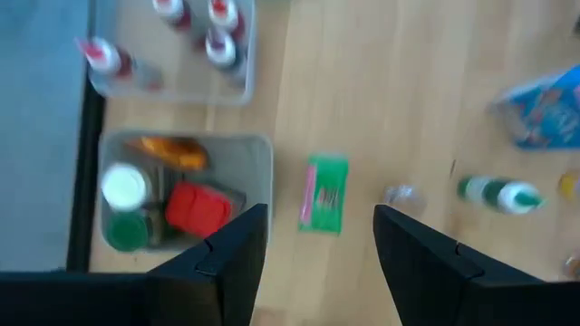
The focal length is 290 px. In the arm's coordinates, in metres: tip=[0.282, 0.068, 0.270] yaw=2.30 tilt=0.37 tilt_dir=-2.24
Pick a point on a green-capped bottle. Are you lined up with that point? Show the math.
Green-capped bottle: pixel (508, 195)
Where the gripper would land: (316, 189)
Offset right in the image ≈ 0.191 m
Offset up in the image ≈ -0.007 m
Image right, in the arm's axes = (cos(yaw), sin(yaw)) = (cos(2.30), sin(2.30)) = (-0.666, 0.746)
Image up, in the arm's axes = (-sin(yaw), cos(yaw)) = (-0.746, -0.666)
Move = offset right * image right + offset up * image up = 0.191 * (-0.666, 0.746) + (-0.007) * (-0.746, -0.666) = (-0.122, 0.147) m
Target = tip + move = (0.282, 0.068) + (-0.122, 0.147) = (0.160, 0.215) m
Distance to move = sqrt((-0.122)^2 + 0.147^2) = 0.191 m
Lined up (within 0.02 m)? 0.191 >= 0.02, so no
